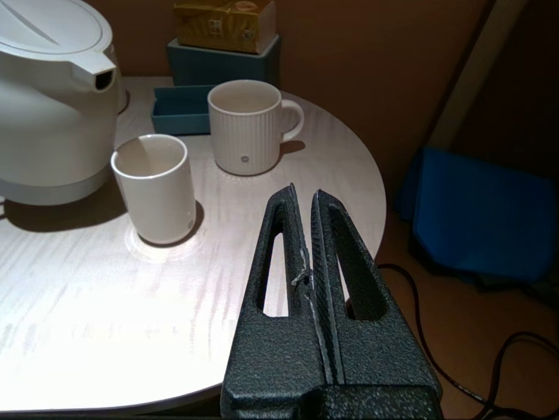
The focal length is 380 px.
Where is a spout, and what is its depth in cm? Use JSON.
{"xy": [94, 69], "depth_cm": 28.9}
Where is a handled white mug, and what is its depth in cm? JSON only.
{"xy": [246, 103], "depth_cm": 50.7}
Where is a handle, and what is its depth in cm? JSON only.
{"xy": [289, 104], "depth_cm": 47.9}
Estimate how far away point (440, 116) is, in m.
0.78
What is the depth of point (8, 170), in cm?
33.5
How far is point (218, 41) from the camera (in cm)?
57.3
